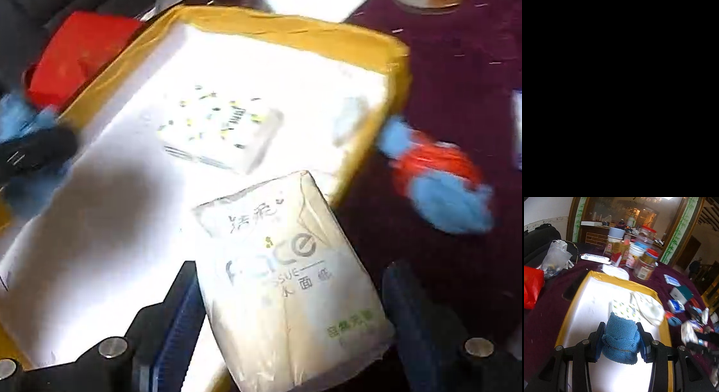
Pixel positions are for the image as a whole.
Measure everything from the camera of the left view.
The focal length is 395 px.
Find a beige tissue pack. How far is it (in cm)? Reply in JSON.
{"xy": [284, 240], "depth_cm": 11.7}
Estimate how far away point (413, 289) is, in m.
0.095
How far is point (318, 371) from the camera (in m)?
0.095
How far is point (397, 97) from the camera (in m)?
0.244
